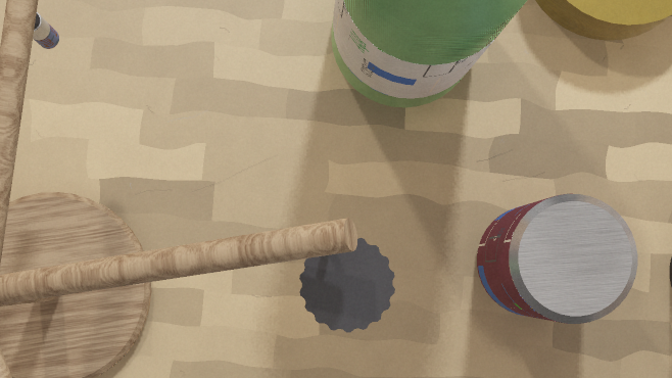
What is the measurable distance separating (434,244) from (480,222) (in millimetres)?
31

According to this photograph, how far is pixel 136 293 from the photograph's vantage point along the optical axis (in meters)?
0.729

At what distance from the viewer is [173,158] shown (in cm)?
74.9

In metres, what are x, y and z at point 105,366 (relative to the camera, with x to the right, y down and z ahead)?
(-0.134, 0.103, 0.726)

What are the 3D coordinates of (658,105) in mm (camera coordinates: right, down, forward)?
(197, -51, 760)

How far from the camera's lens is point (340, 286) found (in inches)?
19.57

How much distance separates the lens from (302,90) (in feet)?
2.473

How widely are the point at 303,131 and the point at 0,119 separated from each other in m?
0.241

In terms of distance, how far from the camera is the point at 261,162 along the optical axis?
0.750 meters

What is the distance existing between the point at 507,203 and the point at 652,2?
0.145 m

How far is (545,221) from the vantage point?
63.0cm

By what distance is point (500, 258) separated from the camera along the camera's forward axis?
0.657 m

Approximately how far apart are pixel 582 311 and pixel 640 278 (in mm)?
139

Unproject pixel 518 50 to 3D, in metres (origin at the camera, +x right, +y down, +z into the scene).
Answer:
(0.111, -0.085, 0.760)

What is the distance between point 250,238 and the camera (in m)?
0.480

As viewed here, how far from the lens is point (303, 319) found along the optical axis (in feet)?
2.443
